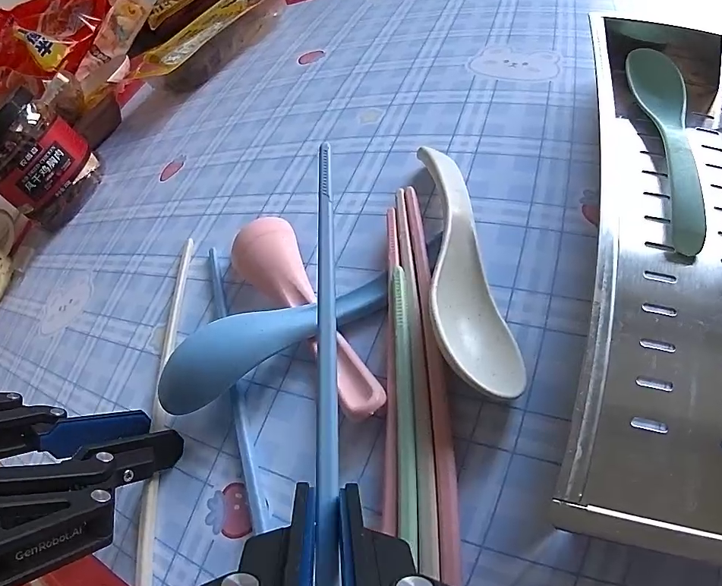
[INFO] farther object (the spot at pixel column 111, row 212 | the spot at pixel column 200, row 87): The spot at pixel column 200, row 87.
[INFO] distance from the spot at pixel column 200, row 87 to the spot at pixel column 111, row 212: 18 centimetres.
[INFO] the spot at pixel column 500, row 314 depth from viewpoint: 18 centimetres.
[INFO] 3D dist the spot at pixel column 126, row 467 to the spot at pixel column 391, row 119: 25 centimetres.
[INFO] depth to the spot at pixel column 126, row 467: 15 centimetres.
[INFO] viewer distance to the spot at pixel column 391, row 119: 28 centimetres.
